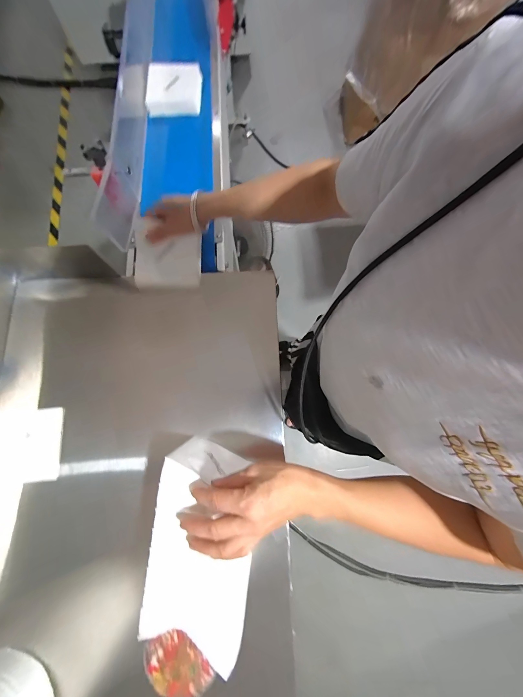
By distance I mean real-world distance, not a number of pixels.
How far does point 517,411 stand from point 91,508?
3.422ft

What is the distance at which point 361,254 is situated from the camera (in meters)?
0.229

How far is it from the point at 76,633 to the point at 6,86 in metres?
2.740

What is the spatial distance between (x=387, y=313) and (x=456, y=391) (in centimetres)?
7.3

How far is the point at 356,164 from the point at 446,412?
0.830ft

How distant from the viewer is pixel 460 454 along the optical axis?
0.186m

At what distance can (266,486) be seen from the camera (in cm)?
27.2

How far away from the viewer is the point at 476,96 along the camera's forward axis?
0.493ft

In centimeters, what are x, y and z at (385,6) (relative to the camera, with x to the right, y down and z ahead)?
(52.7, -145.1, 109.4)

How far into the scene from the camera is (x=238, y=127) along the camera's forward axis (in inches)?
62.68

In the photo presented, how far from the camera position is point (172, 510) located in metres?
0.307

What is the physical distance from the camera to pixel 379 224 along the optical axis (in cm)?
20.9

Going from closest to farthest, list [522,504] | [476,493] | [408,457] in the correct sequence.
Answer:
[522,504] < [476,493] < [408,457]

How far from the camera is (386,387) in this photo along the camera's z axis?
0.747 ft

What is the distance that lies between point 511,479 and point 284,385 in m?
0.361

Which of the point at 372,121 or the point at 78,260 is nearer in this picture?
the point at 78,260

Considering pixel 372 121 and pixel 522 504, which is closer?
pixel 522 504

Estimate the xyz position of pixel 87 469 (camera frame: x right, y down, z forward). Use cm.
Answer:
(-66.9, 46.3, 99.0)

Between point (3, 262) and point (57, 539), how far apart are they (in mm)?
711

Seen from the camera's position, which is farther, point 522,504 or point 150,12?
point 150,12

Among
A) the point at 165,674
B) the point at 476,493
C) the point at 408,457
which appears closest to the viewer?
the point at 476,493

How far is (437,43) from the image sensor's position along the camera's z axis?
1.118 m

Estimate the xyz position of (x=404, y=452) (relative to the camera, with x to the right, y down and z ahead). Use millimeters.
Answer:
(125, 91, 225)
